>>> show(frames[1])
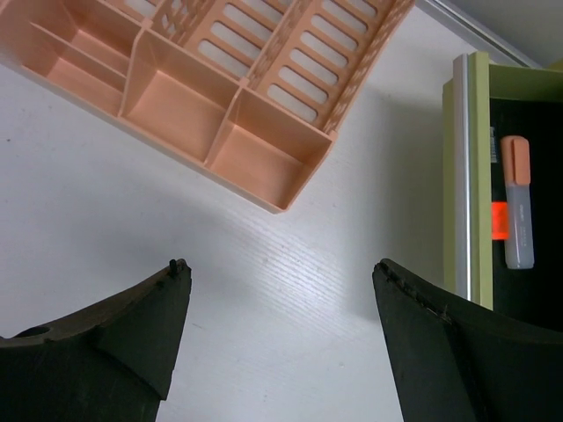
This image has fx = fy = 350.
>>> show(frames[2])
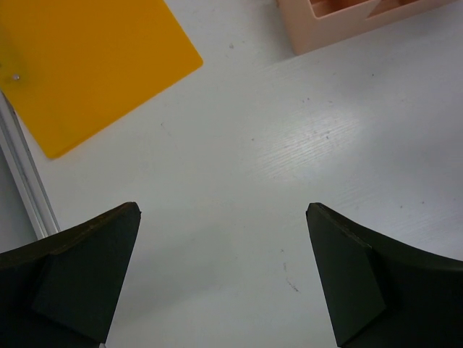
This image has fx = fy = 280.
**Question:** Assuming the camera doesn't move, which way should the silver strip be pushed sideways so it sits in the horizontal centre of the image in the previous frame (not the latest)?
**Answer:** Left.

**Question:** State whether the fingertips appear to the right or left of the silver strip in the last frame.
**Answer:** Right.

